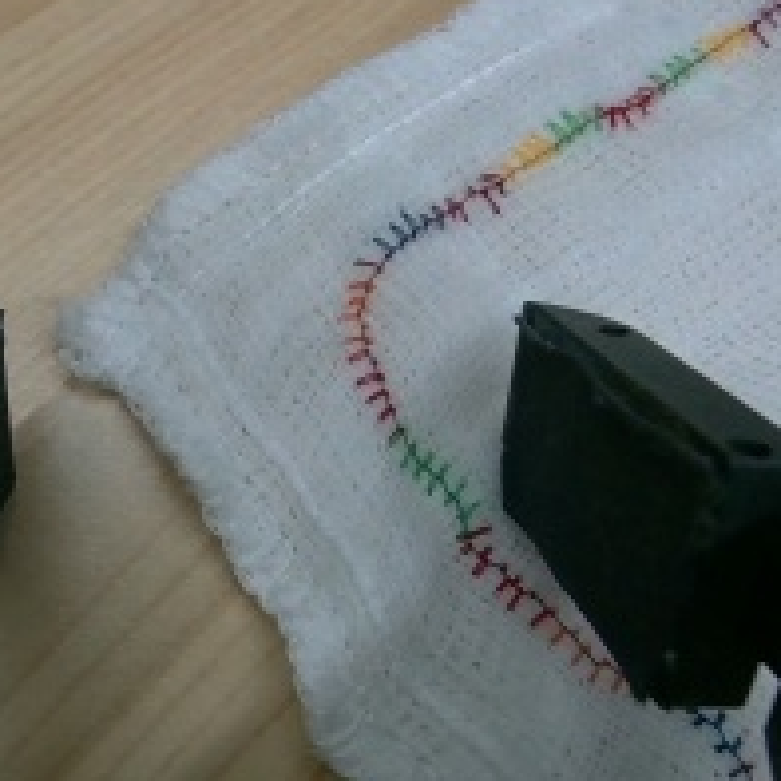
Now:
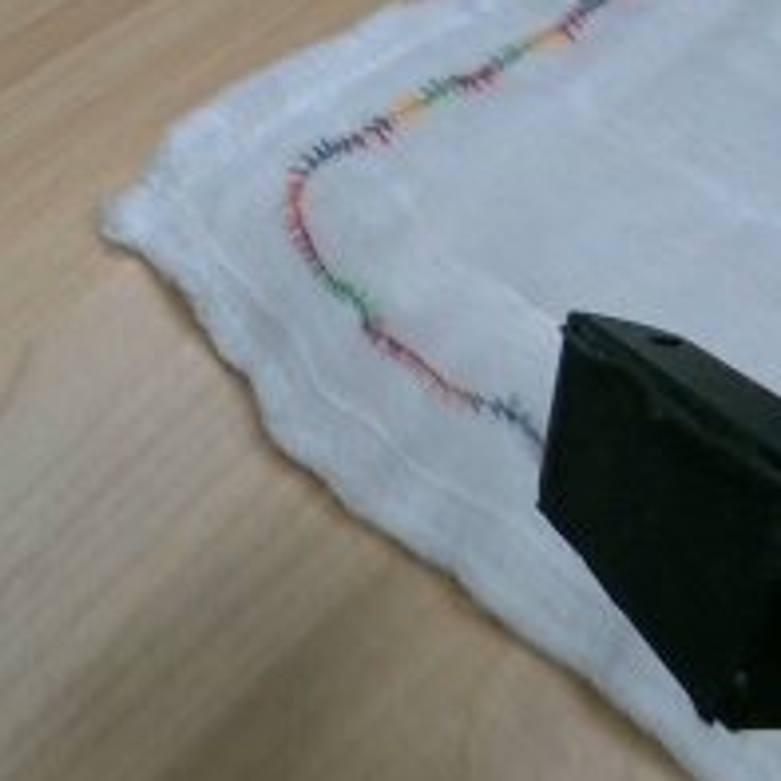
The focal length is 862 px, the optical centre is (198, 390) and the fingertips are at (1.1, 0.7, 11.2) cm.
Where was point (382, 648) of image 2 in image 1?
out of view
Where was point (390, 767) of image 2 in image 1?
out of view
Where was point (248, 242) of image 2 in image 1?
[287, 385]
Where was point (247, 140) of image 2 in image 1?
[288, 209]
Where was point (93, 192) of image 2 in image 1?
[30, 283]
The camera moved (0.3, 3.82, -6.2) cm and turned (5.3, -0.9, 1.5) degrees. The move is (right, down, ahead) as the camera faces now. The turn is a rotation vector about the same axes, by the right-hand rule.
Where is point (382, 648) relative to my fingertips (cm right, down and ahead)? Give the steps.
Match in image 1: out of view, so can't triangulate
Depth ≈ 13.2 cm
Right of the camera = (x − centre x) × depth ÷ focal length = (382 − 198) × 13.2 ÷ 862 = 2.8 cm
Down from the camera = (y − centre y) × depth ÷ focal length = (648 − 390) × 13.2 ÷ 862 = 4.0 cm
Offset = (right, down, depth) − fingertips = (2.8, 4.0, 13.2) − (1.1, 0.7, 11.2) = (1.7, 3.3, 2.0) cm
Between the fingers? no
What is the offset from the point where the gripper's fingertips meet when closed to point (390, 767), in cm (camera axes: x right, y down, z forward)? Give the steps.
Match in image 1: out of view, so can't triangulate
Depth ≈ 12.4 cm
Right of the camera = (x − centre x) × depth ÷ focal length = (390 − 198) × 12.4 ÷ 862 = 2.8 cm
Down from the camera = (y − centre y) × depth ÷ focal length = (767 − 390) × 12.4 ÷ 862 = 5.4 cm
Offset = (right, down, depth) − fingertips = (2.8, 5.4, 12.4) − (1.1, 0.7, 11.2) = (1.7, 4.7, 1.2) cm
Between the fingers? no
